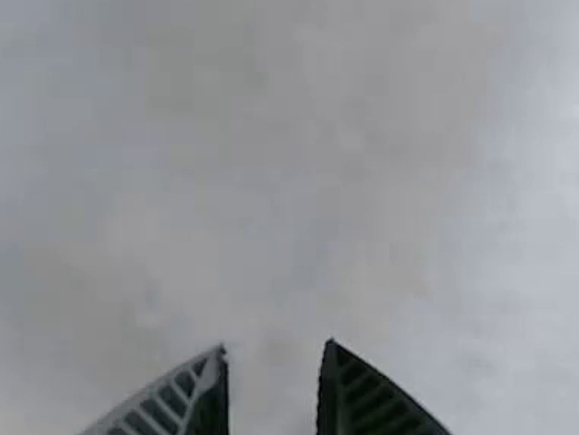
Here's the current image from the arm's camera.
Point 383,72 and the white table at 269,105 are 2.8cm apart.
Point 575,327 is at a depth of 14.2cm.
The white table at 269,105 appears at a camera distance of 16.7cm.
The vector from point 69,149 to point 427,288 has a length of 10.0cm.
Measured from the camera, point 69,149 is 18.2cm away.
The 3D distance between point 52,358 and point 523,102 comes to 13.0cm.
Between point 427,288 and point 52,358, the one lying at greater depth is point 52,358.
